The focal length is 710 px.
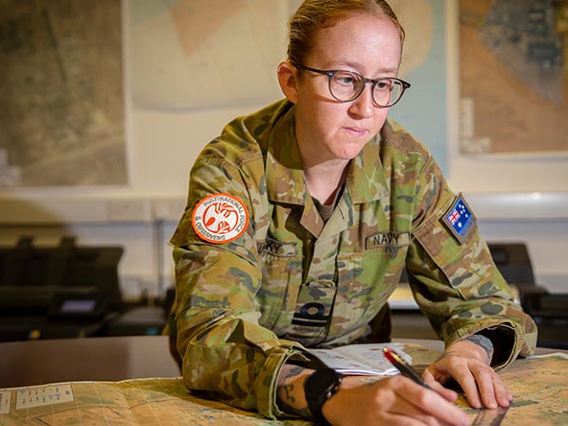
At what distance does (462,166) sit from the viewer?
3.10 metres

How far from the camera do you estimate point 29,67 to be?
10.9 ft

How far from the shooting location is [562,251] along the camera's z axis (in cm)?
307

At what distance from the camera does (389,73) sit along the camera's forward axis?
1.22 m

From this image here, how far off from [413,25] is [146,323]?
168 cm

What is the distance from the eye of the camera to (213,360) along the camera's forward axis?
1.05 metres

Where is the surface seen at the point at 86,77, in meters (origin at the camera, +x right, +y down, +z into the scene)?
(-0.90, -0.62, 3.29)

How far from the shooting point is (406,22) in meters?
3.06

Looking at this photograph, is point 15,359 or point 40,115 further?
point 40,115

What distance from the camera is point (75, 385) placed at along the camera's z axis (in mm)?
1104

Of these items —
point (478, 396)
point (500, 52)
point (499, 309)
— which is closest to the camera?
point (478, 396)

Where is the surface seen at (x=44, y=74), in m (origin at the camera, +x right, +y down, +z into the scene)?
(-1.10, -0.64, 3.33)

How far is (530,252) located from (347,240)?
1993 millimetres

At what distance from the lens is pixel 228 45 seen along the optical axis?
3.21 meters

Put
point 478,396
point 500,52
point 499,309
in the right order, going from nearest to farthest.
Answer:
1. point 478,396
2. point 499,309
3. point 500,52

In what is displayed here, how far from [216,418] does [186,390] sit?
6.2 inches

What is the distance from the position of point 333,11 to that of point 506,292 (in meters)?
0.60

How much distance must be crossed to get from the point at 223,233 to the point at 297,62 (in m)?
0.35

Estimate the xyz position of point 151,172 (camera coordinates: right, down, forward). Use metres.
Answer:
(-0.61, -0.19, 3.30)

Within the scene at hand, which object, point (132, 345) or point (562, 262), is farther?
point (562, 262)

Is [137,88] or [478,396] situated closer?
[478,396]

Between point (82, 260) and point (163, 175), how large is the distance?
56 centimetres

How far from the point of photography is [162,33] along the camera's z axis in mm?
3248
